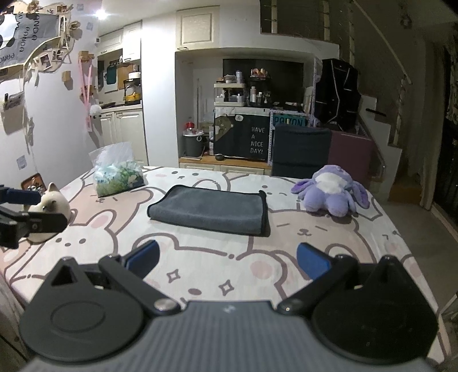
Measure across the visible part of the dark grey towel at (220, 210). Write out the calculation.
Actual size ≈ 31.3 cm
Opposite edges: (148, 206), (268, 213)
Size in pixels = √((268 − 148)² + (213 − 206)²) = 120 px
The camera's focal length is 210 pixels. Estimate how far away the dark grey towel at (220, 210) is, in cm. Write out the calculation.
Distance = focal length × actual size / size in pixels = 210 × 31.3 / 120 = 54.8 cm
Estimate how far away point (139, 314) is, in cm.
4.9
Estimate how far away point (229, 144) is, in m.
2.363
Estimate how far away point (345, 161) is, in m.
1.818
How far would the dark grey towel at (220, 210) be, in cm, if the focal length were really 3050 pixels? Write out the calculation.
Distance = focal length × actual size / size in pixels = 3050 × 31.3 / 120 = 795.5 cm
